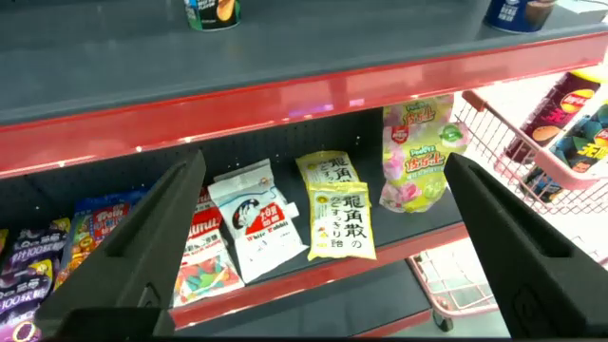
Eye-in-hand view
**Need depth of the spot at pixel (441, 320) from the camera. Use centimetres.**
98.3

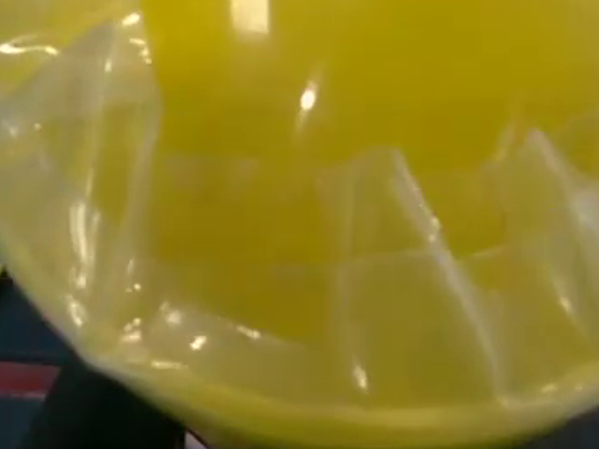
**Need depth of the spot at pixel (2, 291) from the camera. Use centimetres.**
58.9

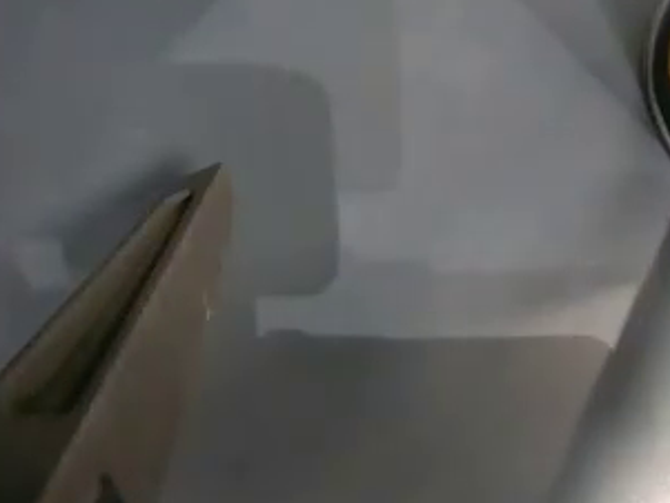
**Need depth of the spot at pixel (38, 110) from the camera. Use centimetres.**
15.1

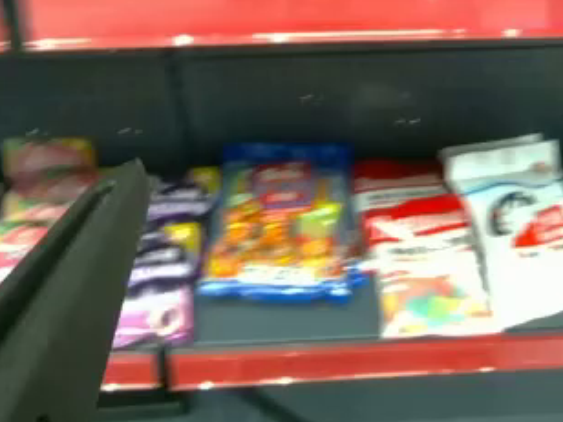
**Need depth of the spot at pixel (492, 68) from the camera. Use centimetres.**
71.8

